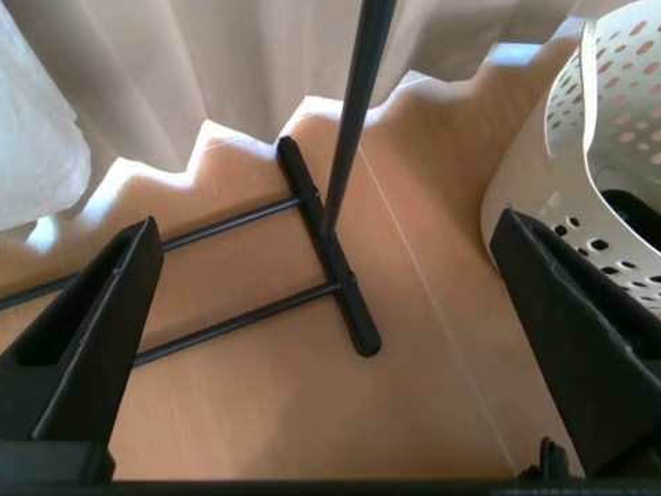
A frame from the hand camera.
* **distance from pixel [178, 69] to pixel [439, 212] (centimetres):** 51.3
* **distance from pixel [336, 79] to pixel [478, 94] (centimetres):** 32.4
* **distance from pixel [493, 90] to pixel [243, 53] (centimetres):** 56.1
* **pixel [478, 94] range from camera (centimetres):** 95.0
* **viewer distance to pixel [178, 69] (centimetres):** 67.3
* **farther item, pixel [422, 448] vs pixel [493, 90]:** pixel [493, 90]
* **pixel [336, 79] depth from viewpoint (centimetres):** 81.5
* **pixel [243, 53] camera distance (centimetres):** 64.5
